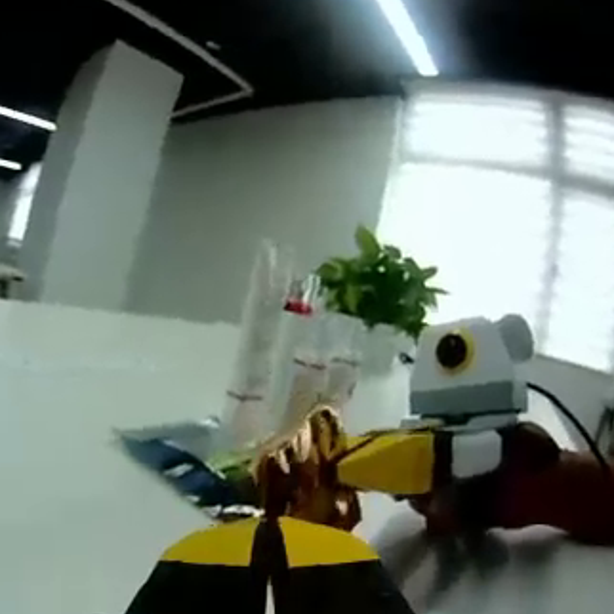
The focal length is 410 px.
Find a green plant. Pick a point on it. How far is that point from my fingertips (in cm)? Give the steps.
Where the fingertips would meet: at (255, 489), depth: about 12.4 cm
Green plant: at (382, 283), depth: about 103.6 cm
Ahead = object depth - fingertip depth = 103.6 - 12.4 = 91.2 cm
Right of the fingertips: about 31.8 cm
Down from the fingertips: about -18.5 cm
Distance = sqrt(ahead^2 + right^2 + down^2) = sqrt(91.2^2 + 31.8^2 + (-18.5)^2) = 98.3 cm
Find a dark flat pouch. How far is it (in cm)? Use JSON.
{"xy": [174, 470], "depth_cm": 26.2}
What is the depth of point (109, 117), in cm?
238.2
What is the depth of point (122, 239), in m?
2.729
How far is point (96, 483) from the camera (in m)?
0.220
